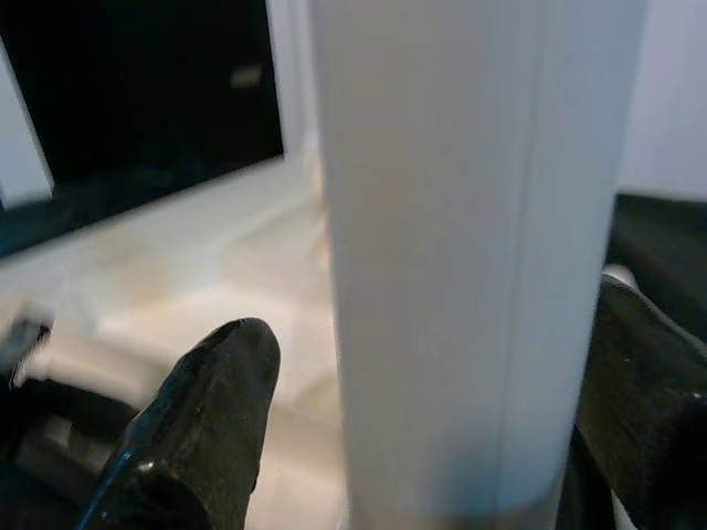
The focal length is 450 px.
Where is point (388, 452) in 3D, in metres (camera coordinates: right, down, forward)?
(0.006, 0.031, 0.072)

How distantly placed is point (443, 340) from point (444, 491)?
2.8 cm

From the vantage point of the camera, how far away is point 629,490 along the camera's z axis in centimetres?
6.4

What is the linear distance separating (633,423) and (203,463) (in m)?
0.061

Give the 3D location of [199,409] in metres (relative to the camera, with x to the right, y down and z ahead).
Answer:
(-0.022, 0.022, 0.065)

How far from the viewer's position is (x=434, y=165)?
5.2 centimetres

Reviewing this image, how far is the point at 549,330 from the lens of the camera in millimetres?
62

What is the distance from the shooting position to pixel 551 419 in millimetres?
69

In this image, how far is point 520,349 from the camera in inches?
2.41

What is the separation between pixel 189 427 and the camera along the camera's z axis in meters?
0.062

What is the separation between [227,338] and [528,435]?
0.053 m

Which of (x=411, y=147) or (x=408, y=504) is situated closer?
(x=411, y=147)

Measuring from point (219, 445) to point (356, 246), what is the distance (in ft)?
0.118

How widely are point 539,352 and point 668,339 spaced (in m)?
0.021

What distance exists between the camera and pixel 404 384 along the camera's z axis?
65mm

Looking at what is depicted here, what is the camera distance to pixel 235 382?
74 mm

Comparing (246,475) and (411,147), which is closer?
(411,147)

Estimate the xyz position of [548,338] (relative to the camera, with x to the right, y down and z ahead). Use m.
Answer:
(0.027, 0.011, 0.062)

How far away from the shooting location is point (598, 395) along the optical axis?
69mm

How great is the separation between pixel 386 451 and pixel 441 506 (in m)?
0.012
